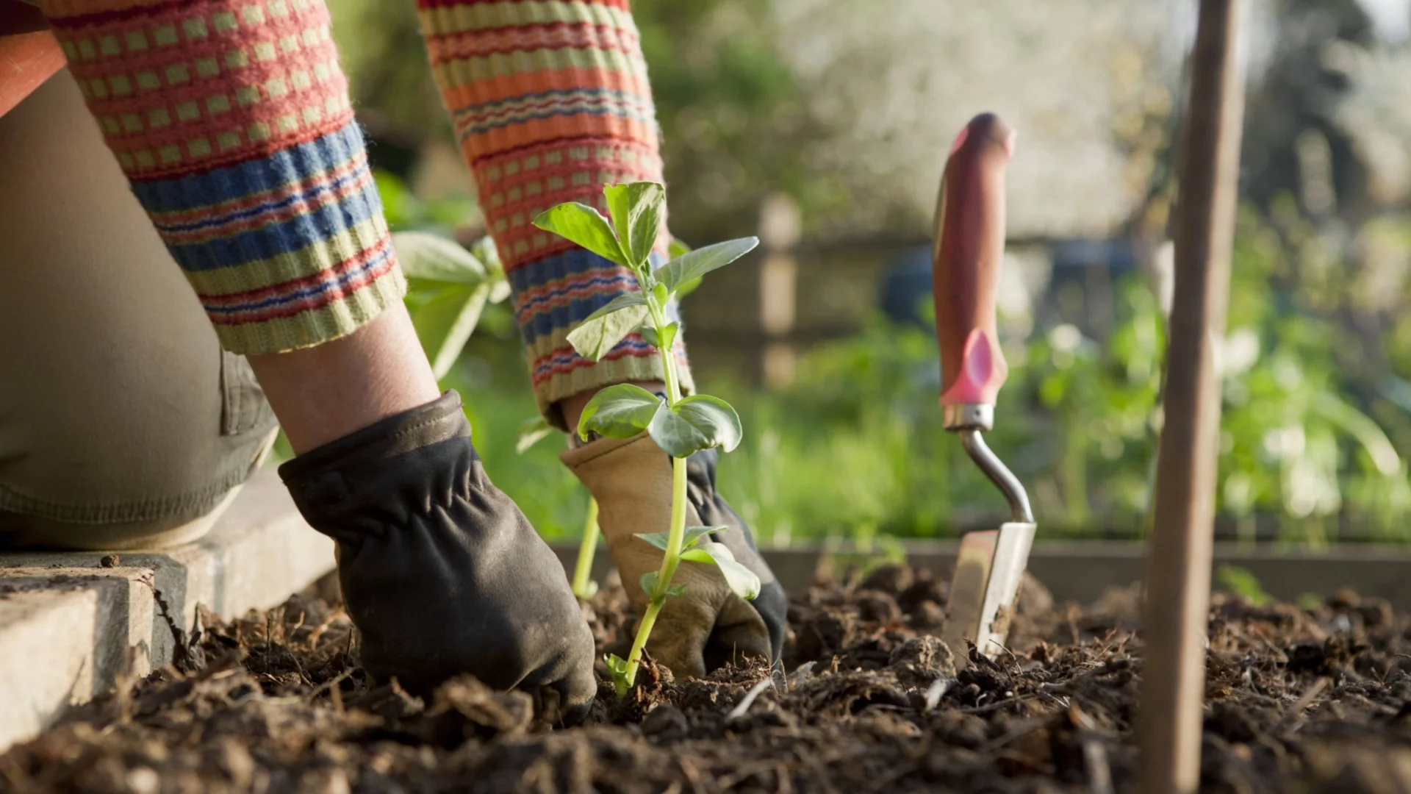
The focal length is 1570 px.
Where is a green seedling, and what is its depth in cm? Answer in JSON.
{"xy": [641, 403], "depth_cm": 63.2}
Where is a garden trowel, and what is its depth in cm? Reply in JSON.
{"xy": [978, 372], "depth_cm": 76.4}
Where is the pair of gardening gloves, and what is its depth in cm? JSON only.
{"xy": [504, 574], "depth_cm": 62.4}
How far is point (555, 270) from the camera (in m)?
0.763
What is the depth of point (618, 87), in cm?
79.0
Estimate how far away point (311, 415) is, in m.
0.619
